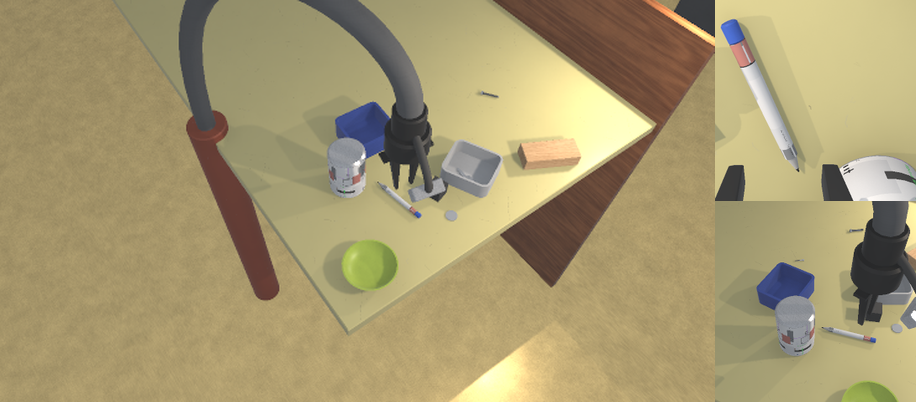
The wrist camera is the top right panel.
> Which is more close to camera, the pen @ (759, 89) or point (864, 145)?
the pen @ (759, 89)
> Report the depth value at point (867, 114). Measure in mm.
207 millimeters
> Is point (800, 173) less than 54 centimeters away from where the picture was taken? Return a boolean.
true
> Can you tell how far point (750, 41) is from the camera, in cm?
17.3 centimeters
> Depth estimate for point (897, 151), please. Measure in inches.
8.9 inches
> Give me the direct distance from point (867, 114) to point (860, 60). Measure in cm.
4.0 centimeters
